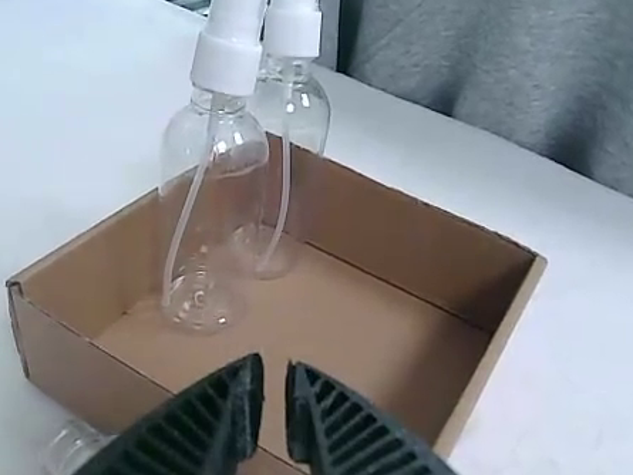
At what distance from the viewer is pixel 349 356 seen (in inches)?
11.22

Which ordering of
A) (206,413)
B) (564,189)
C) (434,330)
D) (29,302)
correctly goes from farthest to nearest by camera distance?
1. (564,189)
2. (434,330)
3. (29,302)
4. (206,413)

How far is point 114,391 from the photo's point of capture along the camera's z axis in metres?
0.216

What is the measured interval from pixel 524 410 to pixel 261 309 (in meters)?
0.125

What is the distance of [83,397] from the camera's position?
0.230 metres

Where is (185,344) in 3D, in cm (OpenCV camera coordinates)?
(-5.7, 4.6, 27.4)

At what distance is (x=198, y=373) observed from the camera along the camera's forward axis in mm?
261

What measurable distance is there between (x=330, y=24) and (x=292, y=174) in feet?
0.950

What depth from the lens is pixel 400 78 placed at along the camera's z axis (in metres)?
0.529

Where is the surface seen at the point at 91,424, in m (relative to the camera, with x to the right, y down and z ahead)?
(-0.085, 0.071, 0.239)

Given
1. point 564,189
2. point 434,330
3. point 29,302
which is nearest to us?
point 29,302

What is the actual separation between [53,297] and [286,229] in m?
0.122

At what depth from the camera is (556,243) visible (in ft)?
1.261

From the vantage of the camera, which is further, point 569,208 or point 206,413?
point 569,208

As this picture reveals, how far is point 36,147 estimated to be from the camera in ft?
1.259

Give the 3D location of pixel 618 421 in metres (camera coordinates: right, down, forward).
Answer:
(0.131, 0.080, 0.278)

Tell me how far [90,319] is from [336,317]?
11.1 centimetres

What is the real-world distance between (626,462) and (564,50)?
0.913ft

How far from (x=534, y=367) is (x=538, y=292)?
5.9 cm

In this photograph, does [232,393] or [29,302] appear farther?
[29,302]

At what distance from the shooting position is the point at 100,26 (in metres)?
0.536

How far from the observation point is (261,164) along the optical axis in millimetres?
267

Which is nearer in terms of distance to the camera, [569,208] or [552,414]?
[552,414]
